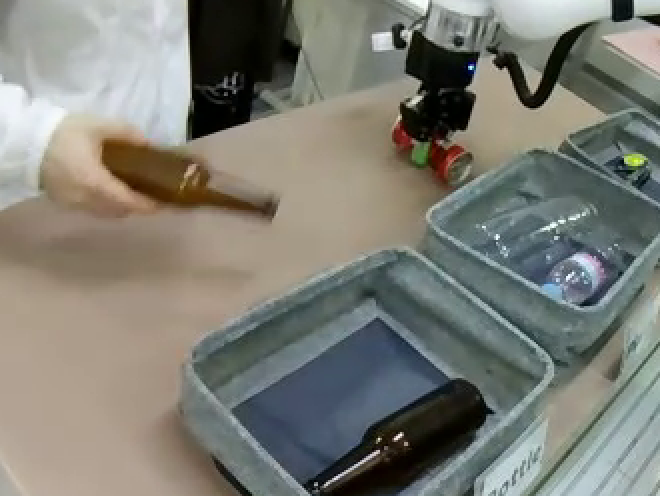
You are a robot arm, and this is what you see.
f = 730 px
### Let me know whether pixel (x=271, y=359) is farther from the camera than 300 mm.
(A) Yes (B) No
A

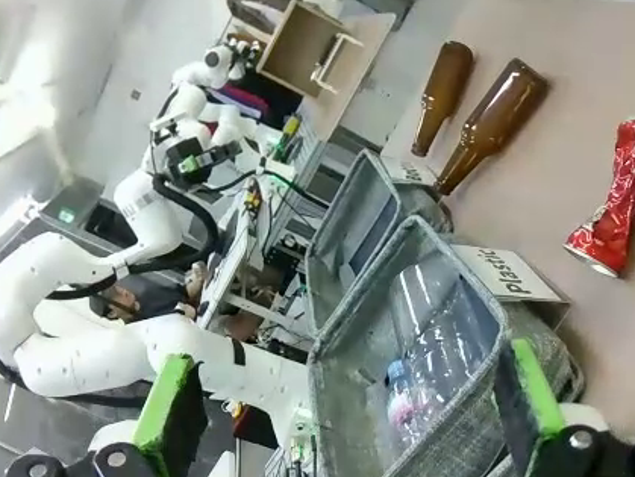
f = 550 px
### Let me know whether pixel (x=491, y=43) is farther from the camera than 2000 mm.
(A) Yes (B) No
B

